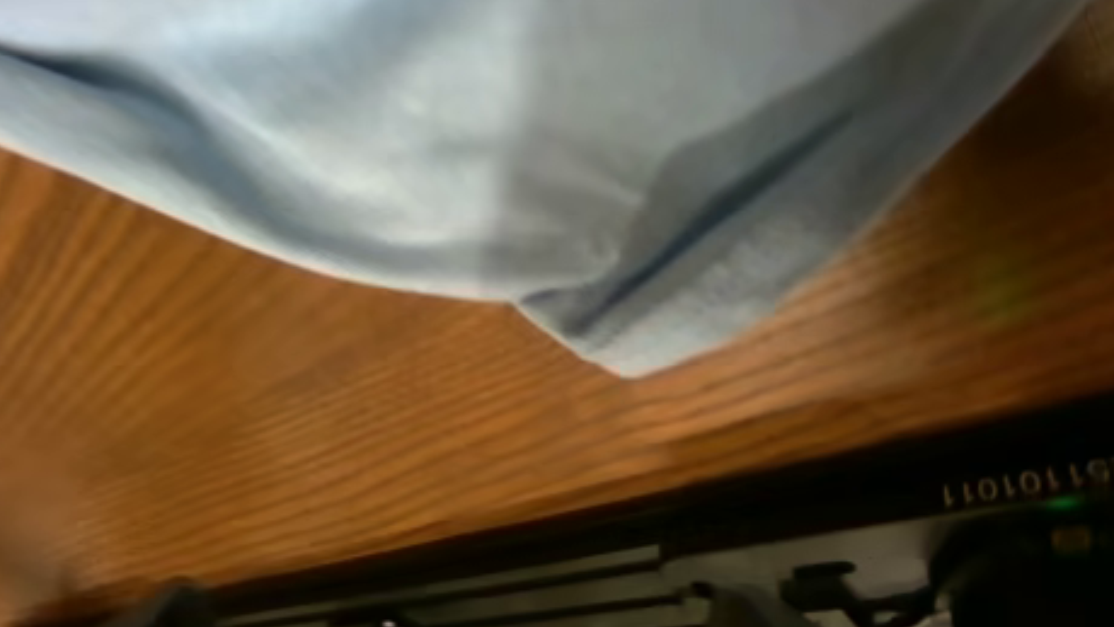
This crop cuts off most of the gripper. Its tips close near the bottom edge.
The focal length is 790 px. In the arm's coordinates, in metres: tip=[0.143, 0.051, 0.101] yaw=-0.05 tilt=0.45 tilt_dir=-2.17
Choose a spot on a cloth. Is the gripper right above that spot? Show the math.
Cloth: at (570, 107)
Going straight down, the gripper lands at: (587, 135)
Offset right in the image ≈ -0.004 m
Offset up in the image ≈ 0.006 m
Image right, in the arm's axes = (cos(yaw), sin(yaw)) = (cos(-0.05), sin(-0.05)) = (0.999, -0.050)
Image up, in the arm's axes = (-sin(yaw), cos(yaw)) = (0.050, 0.999)
Move = offset right × image right + offset up × image up = -0.004 × (0.999, -0.050) + 0.006 × (0.050, 0.999) = (-0.004, 0.006) m
New position = tip + move = (0.143, 0.051) + (-0.004, 0.006) = (0.139, 0.057) m
Distance to move = √((-0.004)² + 0.006²) = 0.007 m
Lined up (within 0.02 m)? 0.007 < 0.02, so yes
